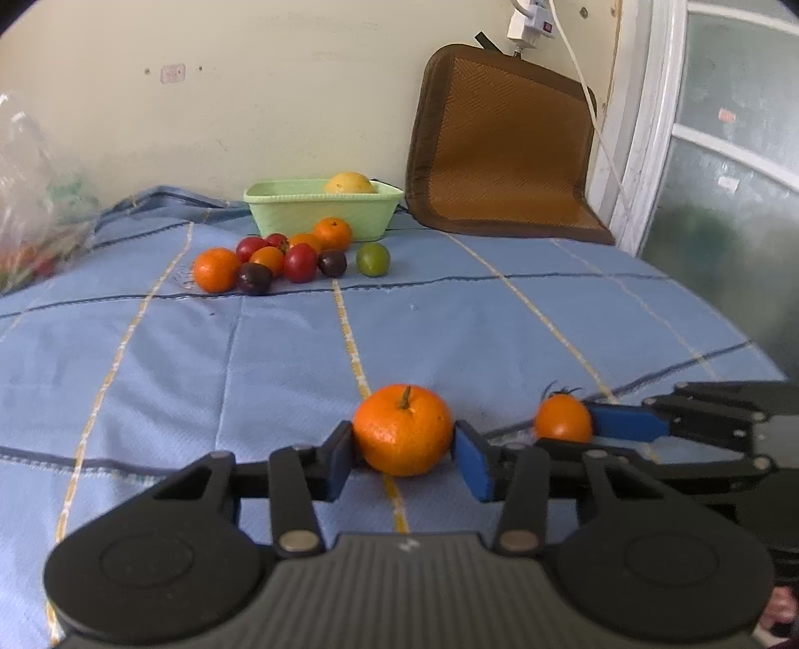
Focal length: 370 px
Q1. What would you say the width of the tangerine is in cm?
A1. 3.9 cm

Q2. Work out how far the green basket is from the camera's viewpoint. I need it in cm.
A2. 33.6 cm

Q3. The yellow fruit located at (x=350, y=183) from the green basket located at (x=325, y=210), distance in cm?
A3. 10.5 cm

